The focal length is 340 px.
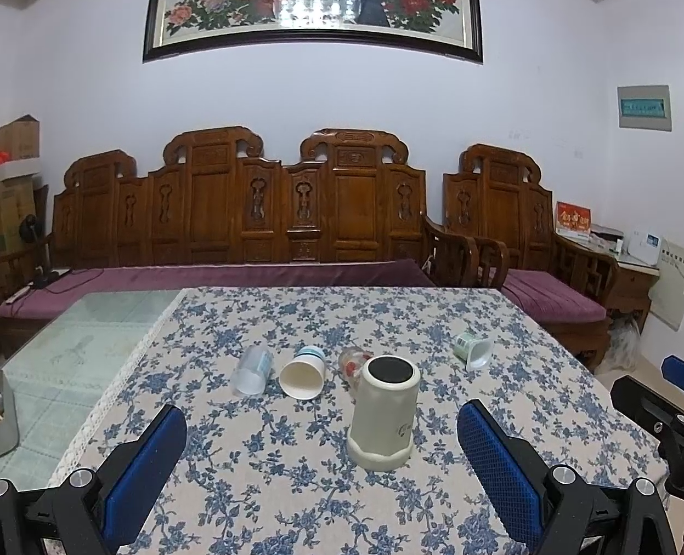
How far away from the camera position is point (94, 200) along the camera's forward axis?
147.4 centimetres

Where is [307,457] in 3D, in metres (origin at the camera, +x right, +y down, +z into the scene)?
(-0.044, 0.236, 0.396)

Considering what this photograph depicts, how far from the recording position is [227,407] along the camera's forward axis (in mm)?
476

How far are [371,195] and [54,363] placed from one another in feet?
4.746

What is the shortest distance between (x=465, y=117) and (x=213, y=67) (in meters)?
1.328

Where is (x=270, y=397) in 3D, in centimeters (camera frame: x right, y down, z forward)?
(-11.6, 19.3, 51.1)

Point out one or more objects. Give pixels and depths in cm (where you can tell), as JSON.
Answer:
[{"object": "floral tablecloth", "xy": [301, 486], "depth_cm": 35.1}, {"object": "white paper cup", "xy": [303, 376], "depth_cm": 50.8}, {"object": "clear plastic cup", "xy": [253, 372]}, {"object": "green-white cup", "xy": [475, 349], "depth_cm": 59.9}, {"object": "table", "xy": [99, 337], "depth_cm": 64.6}, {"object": "tall cream cup", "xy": [384, 412], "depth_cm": 35.3}]

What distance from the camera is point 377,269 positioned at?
1492 millimetres

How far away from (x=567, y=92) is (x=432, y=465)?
223.6cm

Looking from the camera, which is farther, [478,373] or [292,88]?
[292,88]

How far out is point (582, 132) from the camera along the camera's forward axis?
158.2 centimetres

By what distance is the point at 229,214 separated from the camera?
1.557m

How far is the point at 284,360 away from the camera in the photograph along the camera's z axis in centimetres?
60.8

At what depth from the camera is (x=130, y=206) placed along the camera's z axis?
1.504 m

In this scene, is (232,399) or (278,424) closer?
(278,424)

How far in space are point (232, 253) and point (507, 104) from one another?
1.690 metres

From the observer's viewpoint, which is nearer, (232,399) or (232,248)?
(232,399)

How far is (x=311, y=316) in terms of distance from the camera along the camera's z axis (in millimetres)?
795
